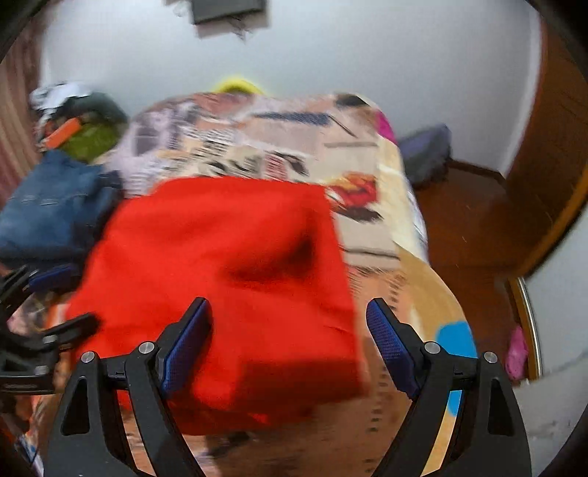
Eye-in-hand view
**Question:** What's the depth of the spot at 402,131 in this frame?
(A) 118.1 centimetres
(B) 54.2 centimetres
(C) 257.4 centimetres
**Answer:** (A)

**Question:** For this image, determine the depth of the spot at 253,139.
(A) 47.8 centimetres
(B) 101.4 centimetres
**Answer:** (A)

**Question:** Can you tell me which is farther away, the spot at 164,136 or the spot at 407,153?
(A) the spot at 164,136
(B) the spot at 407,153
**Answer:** (B)

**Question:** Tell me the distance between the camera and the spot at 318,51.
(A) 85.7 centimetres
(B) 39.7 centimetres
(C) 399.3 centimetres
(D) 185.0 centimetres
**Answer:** (A)

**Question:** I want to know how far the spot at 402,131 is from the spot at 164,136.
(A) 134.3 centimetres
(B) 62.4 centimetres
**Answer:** (A)

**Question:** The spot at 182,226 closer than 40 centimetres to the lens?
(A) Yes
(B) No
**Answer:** (A)

